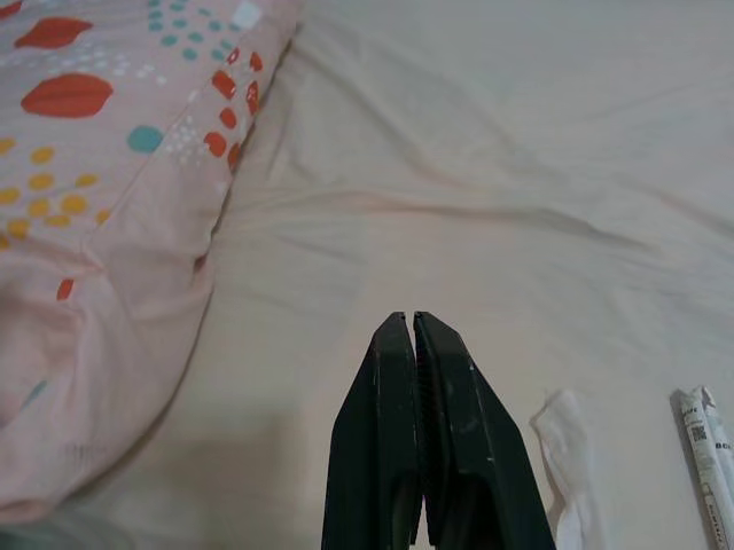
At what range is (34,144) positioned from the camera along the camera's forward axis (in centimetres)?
26.8

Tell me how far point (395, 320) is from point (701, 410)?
27.4 cm

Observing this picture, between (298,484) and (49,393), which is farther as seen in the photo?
(298,484)

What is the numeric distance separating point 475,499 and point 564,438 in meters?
0.253

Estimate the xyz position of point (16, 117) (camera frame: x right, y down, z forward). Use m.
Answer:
(-0.210, -0.089, 0.275)

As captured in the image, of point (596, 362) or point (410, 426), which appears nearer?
point (410, 426)

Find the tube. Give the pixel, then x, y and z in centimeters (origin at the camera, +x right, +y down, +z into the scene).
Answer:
(710, 457), at (19.6, 11.0, 26.7)

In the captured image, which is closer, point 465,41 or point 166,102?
point 166,102

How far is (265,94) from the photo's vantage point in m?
0.470

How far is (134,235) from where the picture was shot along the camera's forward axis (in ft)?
0.836

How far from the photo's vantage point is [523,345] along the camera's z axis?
12.70 inches

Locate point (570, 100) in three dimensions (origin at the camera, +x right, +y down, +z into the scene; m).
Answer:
(0.200, -0.166, 0.460)

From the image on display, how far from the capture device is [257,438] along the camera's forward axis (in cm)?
28.8

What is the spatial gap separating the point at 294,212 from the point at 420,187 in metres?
0.109

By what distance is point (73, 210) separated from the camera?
0.832 feet

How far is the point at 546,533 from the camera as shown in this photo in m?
0.062

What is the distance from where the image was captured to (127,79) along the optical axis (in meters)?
0.314

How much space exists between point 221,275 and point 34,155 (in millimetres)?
138
